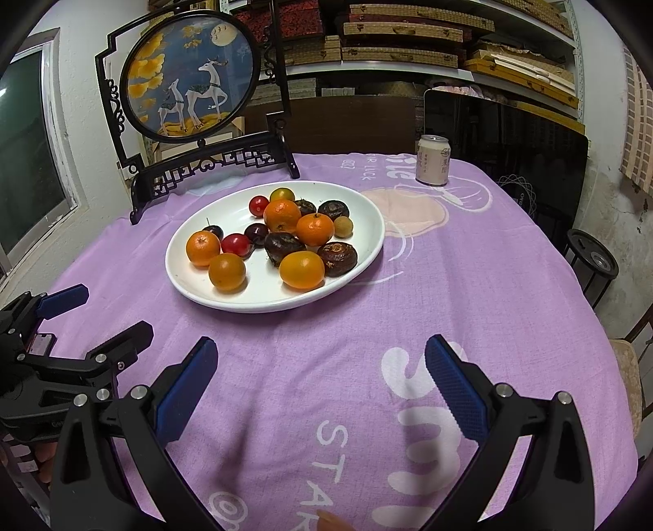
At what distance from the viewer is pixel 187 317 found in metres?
0.222

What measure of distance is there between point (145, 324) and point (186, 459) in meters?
0.101

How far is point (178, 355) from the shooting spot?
188 millimetres

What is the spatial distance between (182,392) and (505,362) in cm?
21.6

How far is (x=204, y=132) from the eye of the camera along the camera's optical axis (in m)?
0.432

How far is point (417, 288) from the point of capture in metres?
0.228

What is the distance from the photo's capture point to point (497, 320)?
0.184 m

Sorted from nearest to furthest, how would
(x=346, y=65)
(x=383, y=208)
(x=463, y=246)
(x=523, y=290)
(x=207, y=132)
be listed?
(x=523, y=290) → (x=463, y=246) → (x=383, y=208) → (x=207, y=132) → (x=346, y=65)

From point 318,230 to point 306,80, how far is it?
1.094 m

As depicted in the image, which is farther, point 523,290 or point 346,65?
point 346,65

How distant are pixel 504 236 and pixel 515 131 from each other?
0.924 metres

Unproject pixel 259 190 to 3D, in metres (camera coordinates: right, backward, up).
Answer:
(-0.099, -0.371, 0.120)

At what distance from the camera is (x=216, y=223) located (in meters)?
0.334

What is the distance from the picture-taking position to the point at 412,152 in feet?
3.316

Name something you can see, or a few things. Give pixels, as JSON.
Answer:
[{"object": "white plate", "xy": [347, 269]}]

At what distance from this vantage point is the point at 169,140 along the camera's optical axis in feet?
1.335

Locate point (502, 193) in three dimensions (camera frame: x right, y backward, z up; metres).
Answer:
(0.343, -0.378, 0.142)

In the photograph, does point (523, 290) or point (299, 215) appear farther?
point (299, 215)
